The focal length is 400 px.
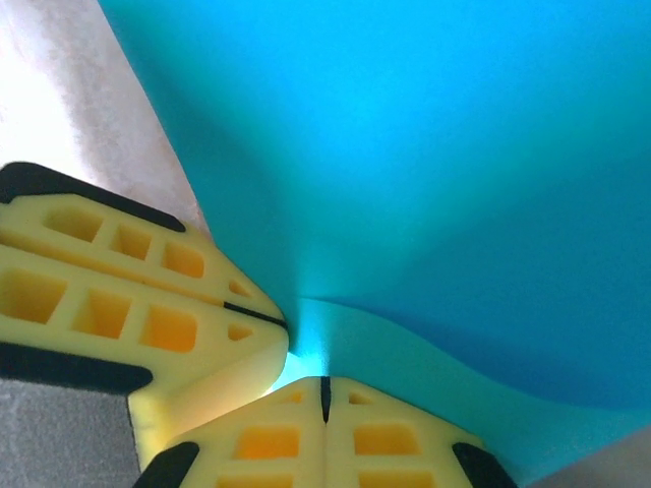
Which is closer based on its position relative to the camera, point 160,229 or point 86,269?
point 86,269

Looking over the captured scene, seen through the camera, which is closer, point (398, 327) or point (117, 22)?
point (398, 327)

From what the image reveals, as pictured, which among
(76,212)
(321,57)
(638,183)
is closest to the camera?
(638,183)

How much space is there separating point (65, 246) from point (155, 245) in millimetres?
19

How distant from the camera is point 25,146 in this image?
195 millimetres

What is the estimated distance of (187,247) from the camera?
3.81 inches

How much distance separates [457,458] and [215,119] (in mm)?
78

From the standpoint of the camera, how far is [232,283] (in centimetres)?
9.6

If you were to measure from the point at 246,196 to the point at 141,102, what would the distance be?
4.3cm

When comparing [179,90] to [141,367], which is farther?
[179,90]

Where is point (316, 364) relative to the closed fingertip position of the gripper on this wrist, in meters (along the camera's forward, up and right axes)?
(0.001, 0.008, -0.003)

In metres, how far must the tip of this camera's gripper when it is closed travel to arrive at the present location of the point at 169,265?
0.05

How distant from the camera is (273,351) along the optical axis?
3.47 inches

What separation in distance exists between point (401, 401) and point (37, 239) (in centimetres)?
7.5

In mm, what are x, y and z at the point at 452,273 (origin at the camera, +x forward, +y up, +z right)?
(61, -4, 19)

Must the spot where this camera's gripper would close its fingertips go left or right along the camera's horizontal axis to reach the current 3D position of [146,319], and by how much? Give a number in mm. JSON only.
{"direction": "left", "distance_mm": 34}

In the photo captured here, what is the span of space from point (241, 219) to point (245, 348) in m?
0.03

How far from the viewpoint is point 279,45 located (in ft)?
0.22

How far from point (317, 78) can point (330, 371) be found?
0.203 ft

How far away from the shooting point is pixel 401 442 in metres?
0.07

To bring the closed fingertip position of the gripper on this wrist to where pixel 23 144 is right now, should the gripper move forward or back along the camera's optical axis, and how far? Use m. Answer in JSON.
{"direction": "forward", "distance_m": 0.102}

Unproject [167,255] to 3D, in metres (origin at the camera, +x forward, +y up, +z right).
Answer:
(0.095, -0.002, -0.038)

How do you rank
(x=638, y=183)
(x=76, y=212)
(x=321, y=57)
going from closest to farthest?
1. (x=638, y=183)
2. (x=321, y=57)
3. (x=76, y=212)

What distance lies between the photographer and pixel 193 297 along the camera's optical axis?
0.09m

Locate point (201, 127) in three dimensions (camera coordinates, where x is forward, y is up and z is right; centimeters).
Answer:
(9.0, 2.7, -2.8)

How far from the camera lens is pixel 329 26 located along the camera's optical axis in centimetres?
6.0

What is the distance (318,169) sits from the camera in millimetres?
72
